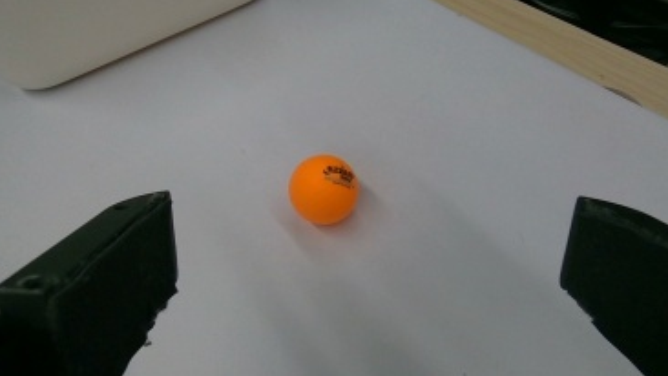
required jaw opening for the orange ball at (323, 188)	1.5 in.
